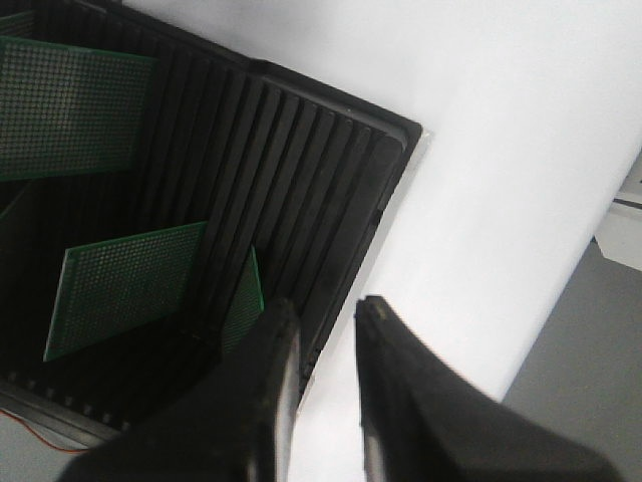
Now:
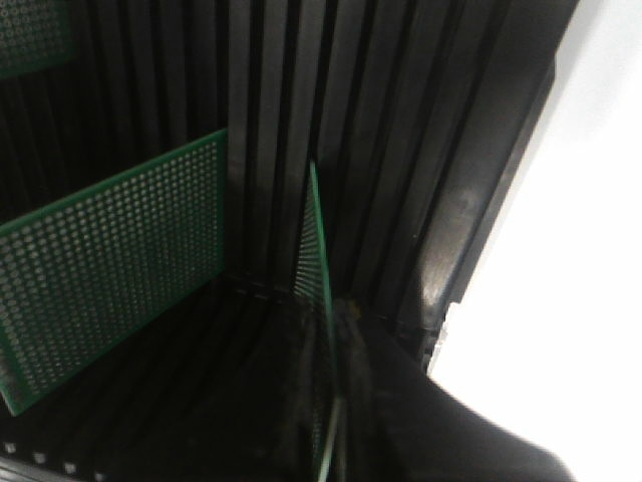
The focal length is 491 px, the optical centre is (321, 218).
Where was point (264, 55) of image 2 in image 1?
[237, 188]
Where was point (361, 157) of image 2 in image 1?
[278, 249]
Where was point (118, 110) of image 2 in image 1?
[146, 201]
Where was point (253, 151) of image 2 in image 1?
[218, 236]
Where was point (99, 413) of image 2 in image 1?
[88, 376]
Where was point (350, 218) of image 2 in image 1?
[266, 285]
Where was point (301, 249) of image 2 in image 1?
[233, 302]
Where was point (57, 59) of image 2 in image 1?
[122, 168]
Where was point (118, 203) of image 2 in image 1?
[142, 248]
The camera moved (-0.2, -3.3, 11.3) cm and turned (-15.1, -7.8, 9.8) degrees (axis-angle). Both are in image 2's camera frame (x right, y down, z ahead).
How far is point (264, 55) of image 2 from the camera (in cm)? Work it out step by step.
Match in image 1: (237, 188)
Lens distortion: small
With the camera's turn undone = (237, 188) rotated by (15.1, 7.8, -9.8) degrees = (287, 65)
Disparity in x = 287 - 264 = 23 px
Pixels from centre = 287 - 321 = -34 px
Depth = (focal length * move right - pixels from centre * move ahead) / disparity = (491 * (-0.2) - (-34) * 11.3) / 23 = (-98.2 - (-384.2)) / 23 = 286 / 23 = 12.4 cm
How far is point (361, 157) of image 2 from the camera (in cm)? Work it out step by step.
Match in image 1: (278, 249)
Lens distortion: small
With the camera's turn undone = (278, 249) rotated by (15.1, 7.8, -9.8) degrees = (340, 120)
Disparity in y = 120 - 157 = -37 px
Pixels from centre = 120 - 218 = -98 px
Depth = (focal length * move down - pixels from centre * move ahead) / disparity = (491 * (-3.3) - (-98) * 11.3) / (-37) = (-1620.3 - (-1107.4)) / (-37) = -512.9 / (-37) = 13.9 cm
